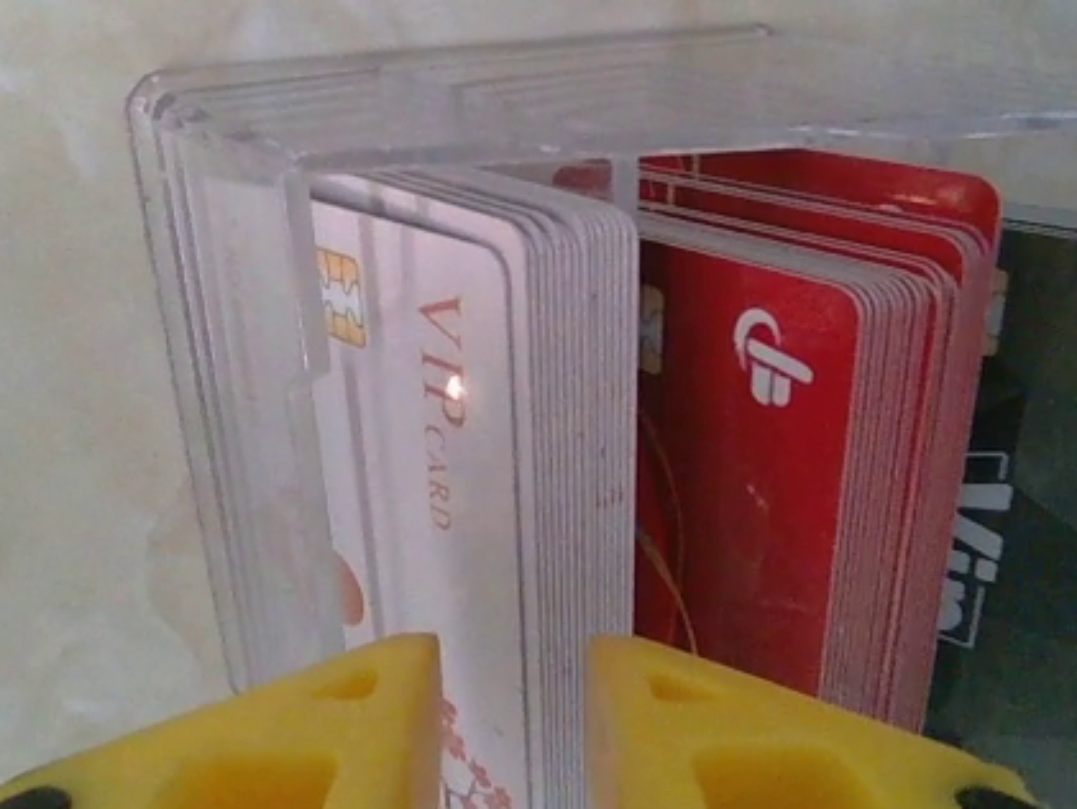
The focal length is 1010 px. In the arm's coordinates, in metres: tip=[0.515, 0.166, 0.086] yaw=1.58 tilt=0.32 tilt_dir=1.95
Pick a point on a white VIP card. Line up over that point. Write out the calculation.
White VIP card: at (423, 459)
Where the gripper would land: (453, 547)
Gap right in the picture ≈ -0.003 m
Gap up in the picture ≈ 0.009 m
Picture right, in the arm's axes = (cos(yaw), sin(yaw)) = (cos(1.58), sin(1.58)) = (-0.009, 1.000)
Picture up, in the arm's axes = (-sin(yaw), cos(yaw)) = (-1.000, -0.009)
Move = gap right × picture right + gap up × picture up = -0.003 × (-0.009, 1.000) + 0.009 × (-1.000, -0.009) = (-0.009, -0.003) m
New position = tip + move = (0.515, 0.166) + (-0.009, -0.003) = (0.506, 0.163) m
Distance to move = √((-0.009)² + (-0.003)²) = 0.009 m
Lined up before moving (within 0.02 m)? 0.009 < 0.02, so yes
